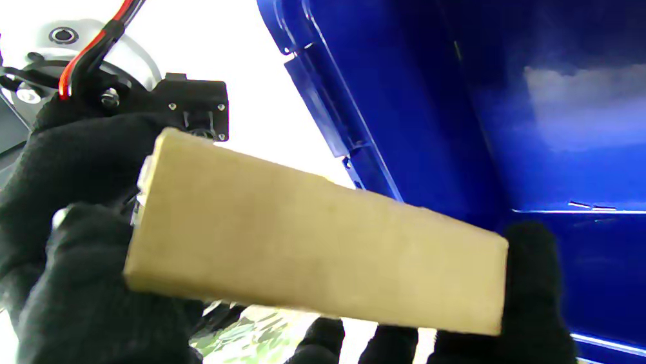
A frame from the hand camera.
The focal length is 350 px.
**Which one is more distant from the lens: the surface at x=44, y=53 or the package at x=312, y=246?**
surface at x=44, y=53

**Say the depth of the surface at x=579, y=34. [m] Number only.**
0.235

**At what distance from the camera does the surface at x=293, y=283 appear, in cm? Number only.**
7.2

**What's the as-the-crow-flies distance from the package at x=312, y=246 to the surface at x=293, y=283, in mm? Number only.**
8

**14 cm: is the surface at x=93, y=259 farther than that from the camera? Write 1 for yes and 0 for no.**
0

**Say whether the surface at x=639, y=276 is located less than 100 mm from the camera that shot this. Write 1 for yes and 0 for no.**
0

